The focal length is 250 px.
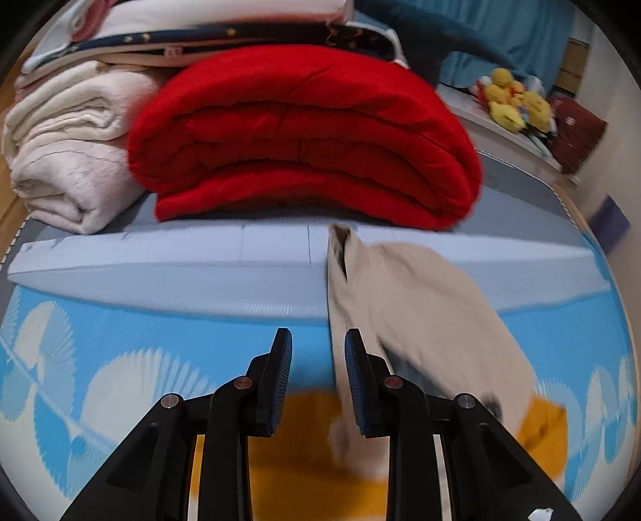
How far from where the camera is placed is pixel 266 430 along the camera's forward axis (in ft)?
0.213

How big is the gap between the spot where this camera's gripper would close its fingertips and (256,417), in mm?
68

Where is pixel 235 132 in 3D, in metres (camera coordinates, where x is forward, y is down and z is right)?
(0.232, -0.155, -0.094)

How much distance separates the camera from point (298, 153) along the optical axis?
276 millimetres

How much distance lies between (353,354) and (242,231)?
0.871 feet

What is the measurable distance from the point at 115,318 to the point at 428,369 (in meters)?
0.393

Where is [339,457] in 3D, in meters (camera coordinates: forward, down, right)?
(0.181, 0.171, 0.018)

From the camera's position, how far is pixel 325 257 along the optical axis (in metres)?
0.319

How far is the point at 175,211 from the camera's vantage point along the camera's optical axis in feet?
1.018

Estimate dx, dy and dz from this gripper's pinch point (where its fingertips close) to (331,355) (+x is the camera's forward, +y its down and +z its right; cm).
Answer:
(13.7, 5.9, 1.4)

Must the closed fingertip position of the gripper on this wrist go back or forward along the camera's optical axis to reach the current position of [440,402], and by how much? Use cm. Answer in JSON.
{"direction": "back", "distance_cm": 6.1}

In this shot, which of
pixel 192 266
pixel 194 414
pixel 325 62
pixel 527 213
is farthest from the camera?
pixel 527 213

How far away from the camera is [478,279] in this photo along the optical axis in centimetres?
34.3

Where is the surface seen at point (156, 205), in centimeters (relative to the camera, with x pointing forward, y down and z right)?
(30.5, -10.0, -24.6)

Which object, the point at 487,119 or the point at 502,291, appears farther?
the point at 487,119

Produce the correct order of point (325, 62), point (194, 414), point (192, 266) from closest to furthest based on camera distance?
1. point (194, 414)
2. point (325, 62)
3. point (192, 266)

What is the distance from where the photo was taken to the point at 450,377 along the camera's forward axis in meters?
0.201

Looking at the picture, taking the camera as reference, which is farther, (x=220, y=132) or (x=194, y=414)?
(x=220, y=132)

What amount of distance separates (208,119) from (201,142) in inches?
1.47

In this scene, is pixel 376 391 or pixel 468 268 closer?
pixel 376 391

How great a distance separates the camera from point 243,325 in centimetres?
27.8

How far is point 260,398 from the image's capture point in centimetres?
7.4

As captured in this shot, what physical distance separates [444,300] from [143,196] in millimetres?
512

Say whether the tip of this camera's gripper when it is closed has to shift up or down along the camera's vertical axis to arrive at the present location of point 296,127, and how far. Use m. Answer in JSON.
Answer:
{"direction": "up", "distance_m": 0.192}

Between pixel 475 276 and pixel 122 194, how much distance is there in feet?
2.038

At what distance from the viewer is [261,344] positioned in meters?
0.267

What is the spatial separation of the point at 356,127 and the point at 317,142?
0.051m
